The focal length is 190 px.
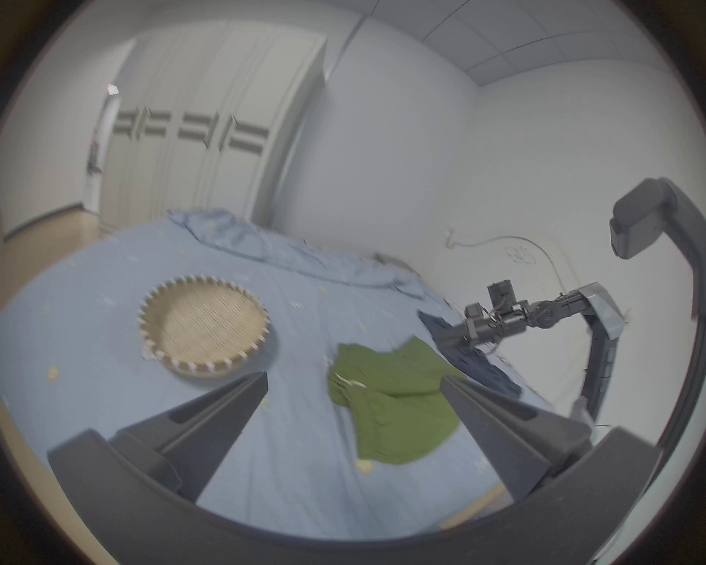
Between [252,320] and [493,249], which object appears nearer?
[252,320]

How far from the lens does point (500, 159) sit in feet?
3.554

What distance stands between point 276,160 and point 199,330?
1473 millimetres

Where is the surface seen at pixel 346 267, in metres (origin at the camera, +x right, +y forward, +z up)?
(-0.039, 1.002, 0.077)

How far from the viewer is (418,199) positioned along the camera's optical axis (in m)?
1.883

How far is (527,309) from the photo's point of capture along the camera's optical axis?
0.311m

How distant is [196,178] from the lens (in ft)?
3.163

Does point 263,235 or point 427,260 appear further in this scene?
point 427,260

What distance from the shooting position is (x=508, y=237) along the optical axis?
986mm

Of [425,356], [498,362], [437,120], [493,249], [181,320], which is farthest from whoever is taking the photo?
[437,120]

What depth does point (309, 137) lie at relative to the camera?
142.6cm

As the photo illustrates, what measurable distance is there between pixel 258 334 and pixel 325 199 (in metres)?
1.605

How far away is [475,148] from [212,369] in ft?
7.342

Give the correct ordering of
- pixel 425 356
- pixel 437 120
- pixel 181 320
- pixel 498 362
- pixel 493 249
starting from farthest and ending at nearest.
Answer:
pixel 437 120 → pixel 493 249 → pixel 498 362 → pixel 425 356 → pixel 181 320

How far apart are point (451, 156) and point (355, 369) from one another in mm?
2275

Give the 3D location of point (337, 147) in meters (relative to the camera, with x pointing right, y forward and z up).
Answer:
(-0.149, 1.515, 1.228)

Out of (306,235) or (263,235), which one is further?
(306,235)

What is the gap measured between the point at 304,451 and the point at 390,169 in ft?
6.723

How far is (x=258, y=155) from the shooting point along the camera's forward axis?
101.7cm

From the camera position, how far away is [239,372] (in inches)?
12.25

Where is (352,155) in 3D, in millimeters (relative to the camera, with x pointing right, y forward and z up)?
(-14, 1570, 1177)

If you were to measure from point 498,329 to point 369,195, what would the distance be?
1.727 meters

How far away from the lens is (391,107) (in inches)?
55.10
